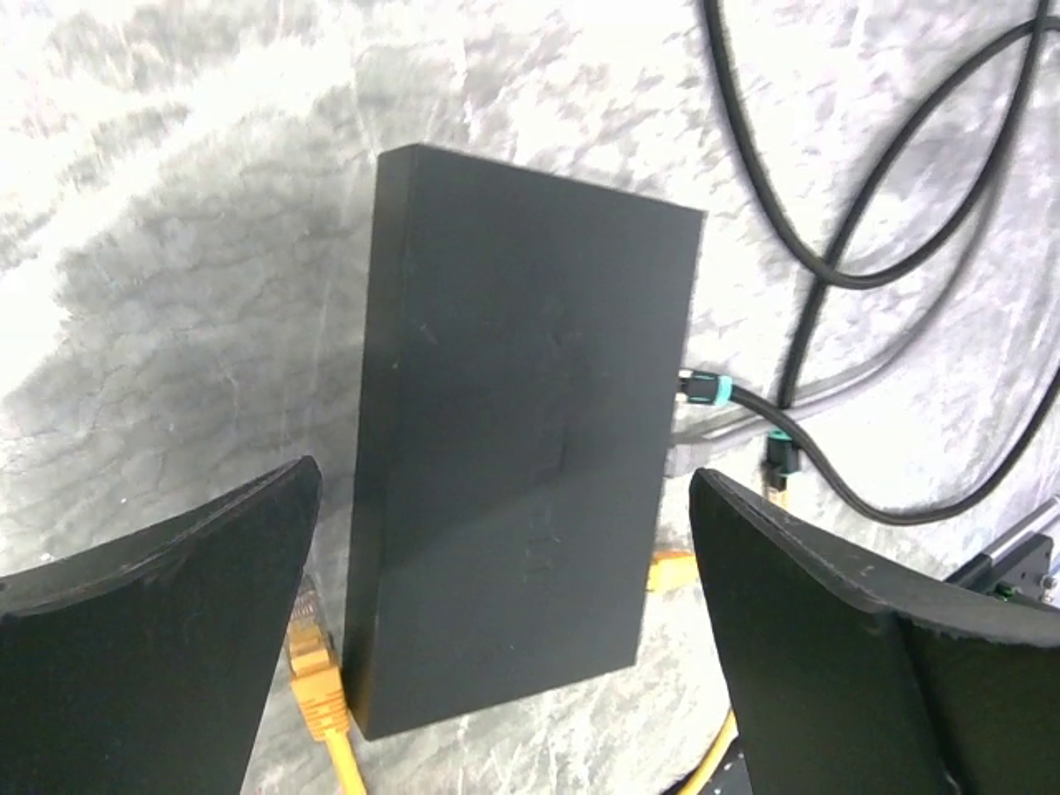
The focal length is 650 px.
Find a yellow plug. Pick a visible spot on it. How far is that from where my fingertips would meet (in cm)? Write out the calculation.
Where the fingertips would meet: pixel (501, 478), depth: about 14.9 cm
Yellow plug: pixel (315, 663), depth: about 17.9 cm
Forward = object depth - fingertip depth = 17.9 - 14.9 = 3.0 cm
Right of the fingertips: about -5.3 cm
Down from the fingertips: about 5.5 cm
Total distance = sqrt(forward^2 + right^2 + down^2) = sqrt(3.0^2 + (-5.3)^2 + 5.5^2) = 8.2 cm
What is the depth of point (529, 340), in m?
0.178
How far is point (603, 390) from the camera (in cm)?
19.6
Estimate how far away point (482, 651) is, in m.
0.192
